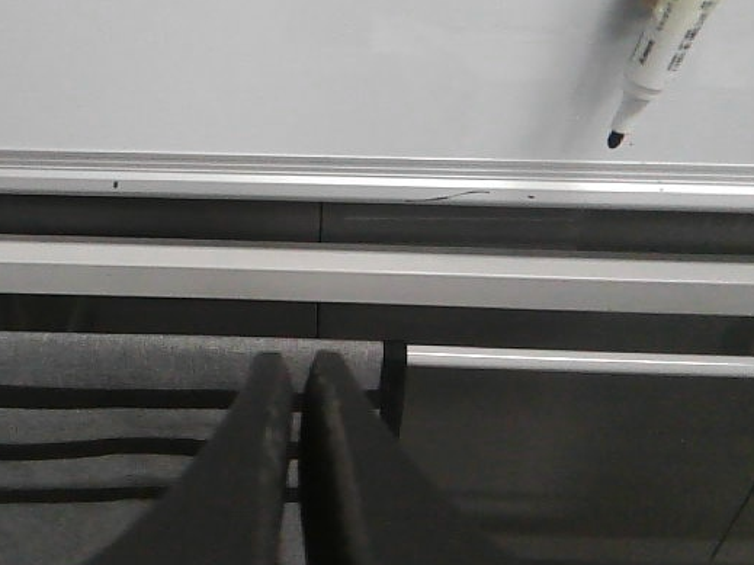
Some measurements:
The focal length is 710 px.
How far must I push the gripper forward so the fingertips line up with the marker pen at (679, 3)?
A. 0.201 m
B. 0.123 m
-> B.
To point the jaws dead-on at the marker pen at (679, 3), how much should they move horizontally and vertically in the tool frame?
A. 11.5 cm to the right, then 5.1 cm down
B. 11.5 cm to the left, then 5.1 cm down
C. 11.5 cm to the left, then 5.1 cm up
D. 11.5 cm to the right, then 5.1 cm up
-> D.
